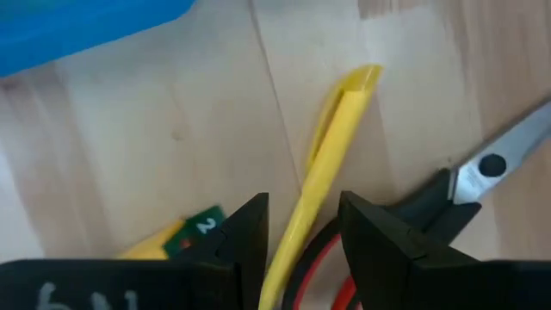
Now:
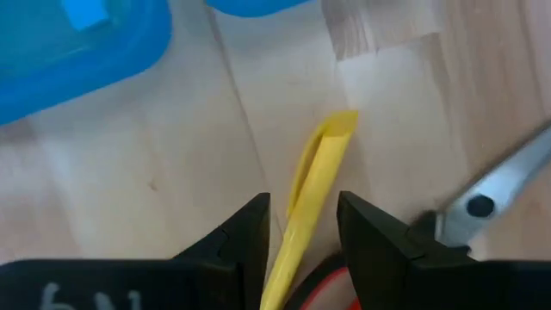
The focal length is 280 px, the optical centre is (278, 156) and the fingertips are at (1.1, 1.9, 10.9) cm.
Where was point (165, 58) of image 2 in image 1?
[194, 10]
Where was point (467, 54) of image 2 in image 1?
[488, 16]
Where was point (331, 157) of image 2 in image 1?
[352, 110]
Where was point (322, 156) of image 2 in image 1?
[343, 110]
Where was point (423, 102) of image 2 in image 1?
[441, 63]
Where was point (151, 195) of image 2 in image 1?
[174, 146]
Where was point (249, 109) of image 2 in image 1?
[273, 64]
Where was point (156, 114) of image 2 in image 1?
[182, 67]
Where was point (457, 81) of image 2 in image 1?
[476, 42]
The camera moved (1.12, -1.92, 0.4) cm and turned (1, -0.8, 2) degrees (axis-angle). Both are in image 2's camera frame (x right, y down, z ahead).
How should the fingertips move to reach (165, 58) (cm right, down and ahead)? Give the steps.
Match in image 1: (194, 10)
Lens distortion: small
Without the rotation = (194, 10) rotated by (-1, 0.8, -2) degrees = (194, 20)
Parallax in y = 20 - 58 = -38 px
Pixels from centre = 20 - 156 = -136 px
Depth = (focal length * move down - pixels from centre * move ahead) / parallax = (280 * (-1.92) - (-136) * 0.4) / (-38) = (-537.6 - (-54.4)) / (-38) = -483.2 / (-38) = 12.7 cm
Right of the camera = (x - centre x) * depth / focal length = (165 - 278) * 12.7 / 280 = -5.1 cm
Down from the camera = (y - centre y) * depth / focal length = (58 - 156) * 12.7 / 280 = -4.4 cm
Offset = (right, down, depth) - fingertips = (-5.1, -4.4, 12.7) - (1.1, 1.9, 10.9) = (-6.2, -6.3, 1.8) cm
Between the fingers? no
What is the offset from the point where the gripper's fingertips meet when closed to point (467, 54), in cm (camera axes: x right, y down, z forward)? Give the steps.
Match in image 1: (488, 16)
Lens distortion: small
Without the rotation = (488, 16) rotated by (-1, 0.8, -2) degrees = (487, 13)
Parallax in y = 13 - 54 = -41 px
Pixels from centre = 13 - 156 = -143 px
Depth = (focal length * move down - pixels from centre * move ahead) / parallax = (280 * (-1.92) - (-143) * 0.4) / (-41) = (-537.6 - (-57.2)) / (-41) = -480.4 / (-41) = 11.7 cm
Right of the camera = (x - centre x) * depth / focal length = (467 - 278) * 11.7 / 280 = 7.9 cm
Down from the camera = (y - centre y) * depth / focal length = (54 - 156) * 11.7 / 280 = -4.3 cm
Offset = (right, down, depth) - fingertips = (7.9, -4.3, 11.7) - (1.1, 1.9, 10.9) = (6.8, -6.2, 0.8) cm
Between the fingers? no
